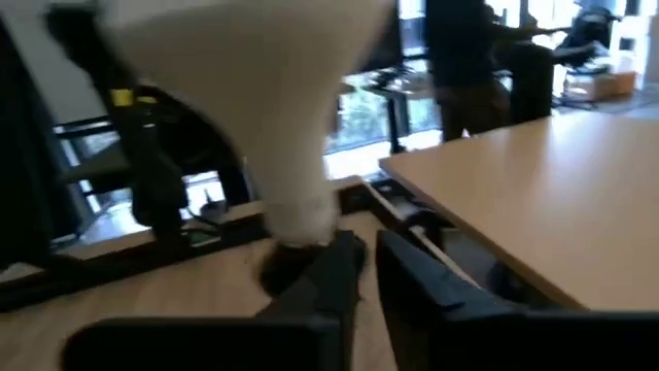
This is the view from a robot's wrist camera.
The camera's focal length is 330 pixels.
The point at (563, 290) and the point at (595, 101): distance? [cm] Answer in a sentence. A string stretched from the point at (563, 290) to the point at (595, 101) would measure 380.7 cm.
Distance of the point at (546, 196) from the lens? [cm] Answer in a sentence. Looking through the camera, the point at (546, 196) is about 61.1 cm away.
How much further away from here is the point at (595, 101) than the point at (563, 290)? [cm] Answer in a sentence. The camera's distance to the point at (595, 101) is greater than its distance to the point at (563, 290) by 287.2 cm.
